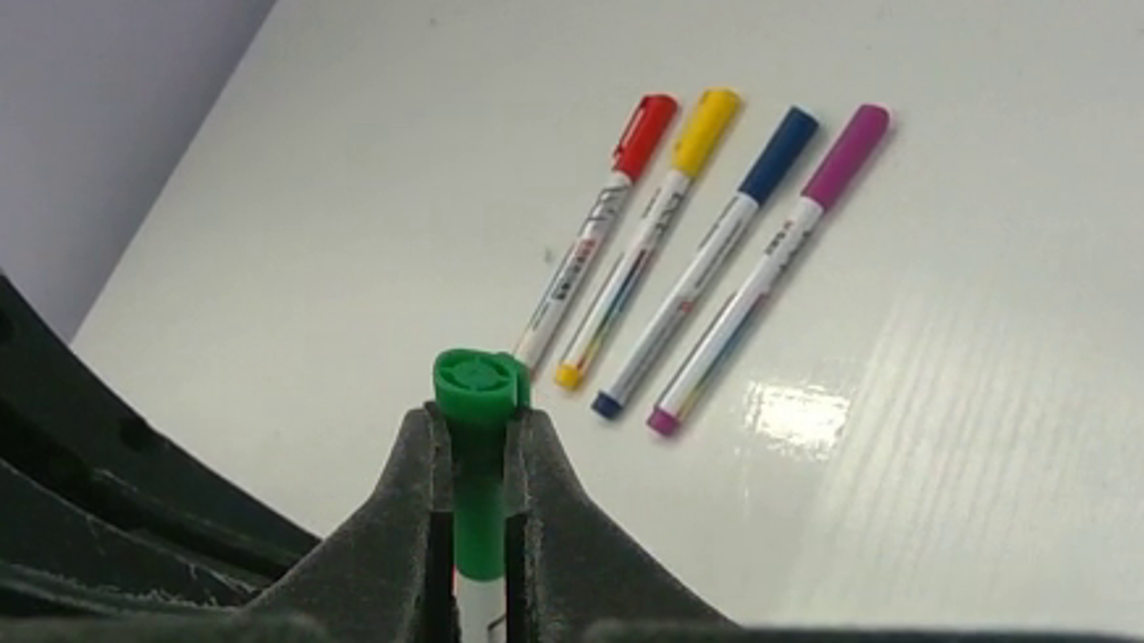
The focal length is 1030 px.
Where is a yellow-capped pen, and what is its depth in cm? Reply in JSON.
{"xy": [720, 103], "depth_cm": 42.4}
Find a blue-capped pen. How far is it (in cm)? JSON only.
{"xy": [796, 129], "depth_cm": 39.0}
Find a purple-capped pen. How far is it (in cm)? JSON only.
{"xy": [854, 143], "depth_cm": 37.1}
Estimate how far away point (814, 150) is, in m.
0.39
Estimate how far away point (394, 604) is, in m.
0.08
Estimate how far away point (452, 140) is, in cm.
55.4
